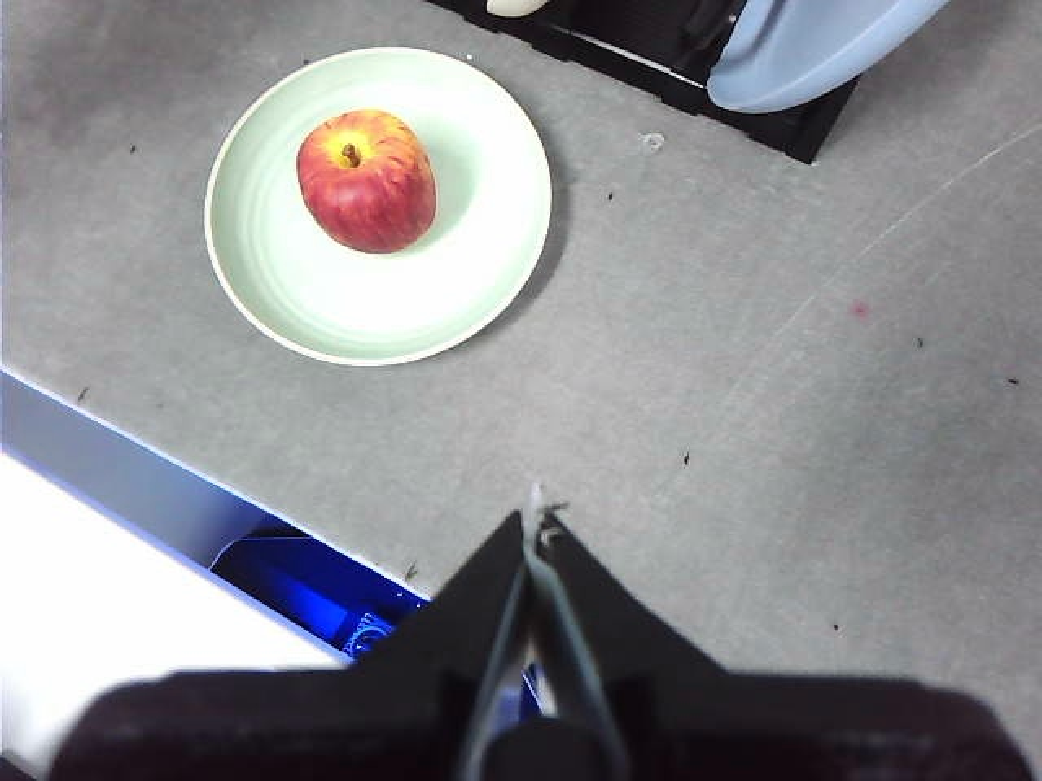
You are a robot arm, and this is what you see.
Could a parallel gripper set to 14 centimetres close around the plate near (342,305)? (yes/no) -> No
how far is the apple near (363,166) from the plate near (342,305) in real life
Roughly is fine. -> 9 centimetres
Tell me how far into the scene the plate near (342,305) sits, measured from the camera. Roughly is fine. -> 43 centimetres
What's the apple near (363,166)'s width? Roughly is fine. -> 7 centimetres
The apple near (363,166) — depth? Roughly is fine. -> 38 centimetres
